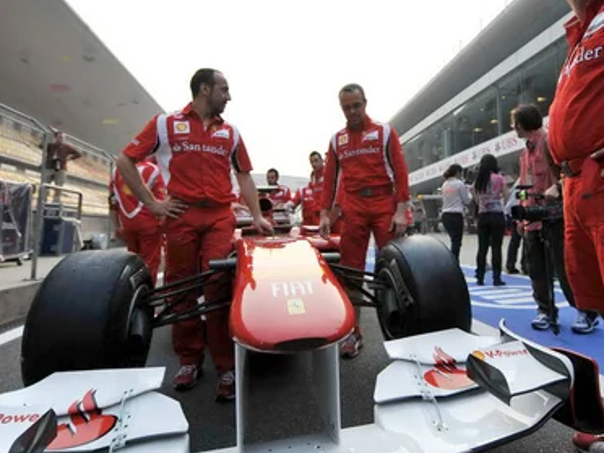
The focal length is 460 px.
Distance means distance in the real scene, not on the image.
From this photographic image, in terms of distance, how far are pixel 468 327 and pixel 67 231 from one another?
30.7 ft

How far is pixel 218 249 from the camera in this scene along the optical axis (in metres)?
2.85

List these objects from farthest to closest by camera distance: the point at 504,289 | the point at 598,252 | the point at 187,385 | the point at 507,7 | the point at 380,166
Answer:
the point at 507,7 → the point at 504,289 → the point at 380,166 → the point at 187,385 → the point at 598,252

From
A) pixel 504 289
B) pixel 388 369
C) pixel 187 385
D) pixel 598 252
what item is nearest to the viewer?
pixel 598 252

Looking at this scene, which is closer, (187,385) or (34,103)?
(187,385)

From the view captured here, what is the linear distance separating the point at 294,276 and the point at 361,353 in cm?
156

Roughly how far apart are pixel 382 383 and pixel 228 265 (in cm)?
105

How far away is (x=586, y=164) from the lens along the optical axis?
1.35 meters

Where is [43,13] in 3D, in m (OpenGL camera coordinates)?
(-5.86, 4.89, -10.80)

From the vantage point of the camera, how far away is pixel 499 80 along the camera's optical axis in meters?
19.3

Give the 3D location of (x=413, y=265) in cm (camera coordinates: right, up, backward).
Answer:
(51, -18, -206)

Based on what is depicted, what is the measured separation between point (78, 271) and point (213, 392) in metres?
1.00

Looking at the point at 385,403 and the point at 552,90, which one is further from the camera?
the point at 552,90

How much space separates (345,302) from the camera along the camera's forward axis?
5.12 ft

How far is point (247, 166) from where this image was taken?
3216 millimetres

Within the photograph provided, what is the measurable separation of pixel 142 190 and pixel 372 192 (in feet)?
5.34

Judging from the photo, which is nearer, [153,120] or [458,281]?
[458,281]

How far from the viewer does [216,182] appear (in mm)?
2924

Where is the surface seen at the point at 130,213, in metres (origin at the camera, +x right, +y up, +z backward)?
(-1.47, 0.13, -4.18)

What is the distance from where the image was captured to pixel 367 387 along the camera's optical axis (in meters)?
2.37

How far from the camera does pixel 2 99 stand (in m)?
17.8

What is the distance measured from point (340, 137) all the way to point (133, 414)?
2.71 m

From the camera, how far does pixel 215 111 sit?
2.97 metres
